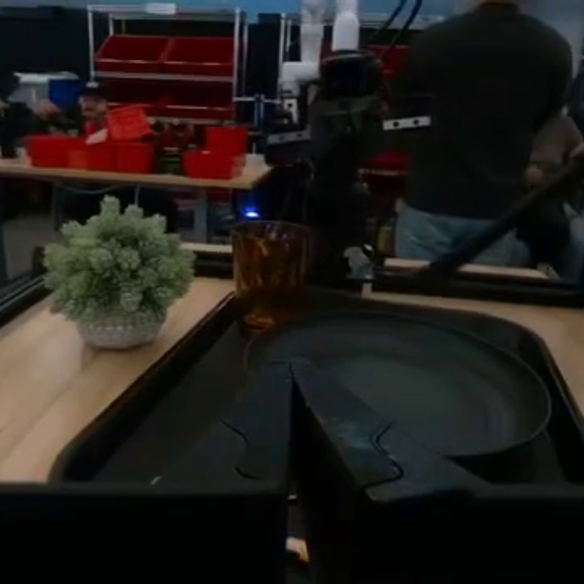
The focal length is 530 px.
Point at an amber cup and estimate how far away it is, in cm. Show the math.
Location: (268, 242)
Opposite edges: (234, 277), (304, 277)
Apparent size = 304 − 234 = 70 px
True size ≈ 7.9 cm
Distance = focal length × true size / apparent size = 530 × 7.9 / 70 = 59.8 cm
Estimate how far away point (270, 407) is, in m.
0.079
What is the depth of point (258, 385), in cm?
9.0
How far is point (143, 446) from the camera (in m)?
0.385
